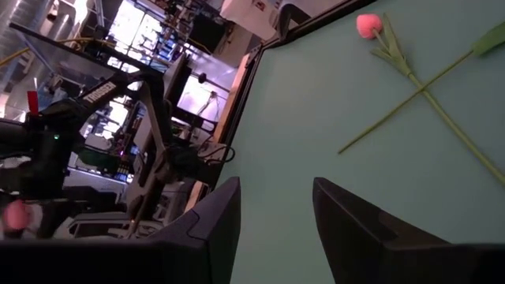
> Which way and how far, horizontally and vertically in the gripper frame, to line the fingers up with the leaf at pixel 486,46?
right: 21.9 centimeters, up: 5.7 centimeters
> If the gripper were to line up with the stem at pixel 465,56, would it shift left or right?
right
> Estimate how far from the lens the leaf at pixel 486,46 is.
approx. 25.3 centimeters
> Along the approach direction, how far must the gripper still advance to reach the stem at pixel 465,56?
approx. 19.1 centimeters
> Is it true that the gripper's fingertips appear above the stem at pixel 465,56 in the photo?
no
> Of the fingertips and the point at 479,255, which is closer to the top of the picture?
the fingertips
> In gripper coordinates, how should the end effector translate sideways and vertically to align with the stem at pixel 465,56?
right: 21.4 centimeters, up: 4.8 centimeters
